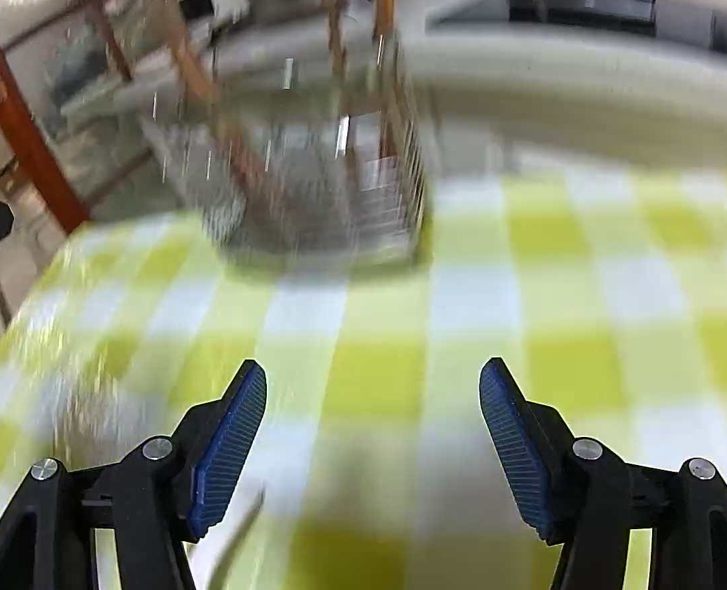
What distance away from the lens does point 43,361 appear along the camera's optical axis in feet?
1.04

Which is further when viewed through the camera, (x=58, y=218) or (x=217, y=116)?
(x=58, y=218)

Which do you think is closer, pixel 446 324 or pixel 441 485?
pixel 441 485

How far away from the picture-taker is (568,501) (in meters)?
0.07

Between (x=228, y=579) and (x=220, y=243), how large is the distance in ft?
0.76

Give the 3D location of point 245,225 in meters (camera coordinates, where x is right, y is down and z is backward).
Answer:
(-0.081, -0.047, -0.270)

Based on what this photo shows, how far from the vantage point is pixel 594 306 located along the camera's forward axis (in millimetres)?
226

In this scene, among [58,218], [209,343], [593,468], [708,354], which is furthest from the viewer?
[58,218]

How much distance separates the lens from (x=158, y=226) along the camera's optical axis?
421 millimetres

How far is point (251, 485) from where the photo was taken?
0.665ft

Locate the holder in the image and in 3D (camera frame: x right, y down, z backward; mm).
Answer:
[318, 185], at (-26, -63, -232)

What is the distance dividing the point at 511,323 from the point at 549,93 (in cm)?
22.9

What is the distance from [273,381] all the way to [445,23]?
42.5 centimetres

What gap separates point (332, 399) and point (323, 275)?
0.338 feet

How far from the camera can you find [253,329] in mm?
281

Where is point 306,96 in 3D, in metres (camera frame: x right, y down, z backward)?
(-0.028, -0.096, -0.184)

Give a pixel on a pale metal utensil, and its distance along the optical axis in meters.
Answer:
(238, 534), 0.184 meters

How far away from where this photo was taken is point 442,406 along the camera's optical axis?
0.694 feet

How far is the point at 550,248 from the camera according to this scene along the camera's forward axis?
0.871 feet
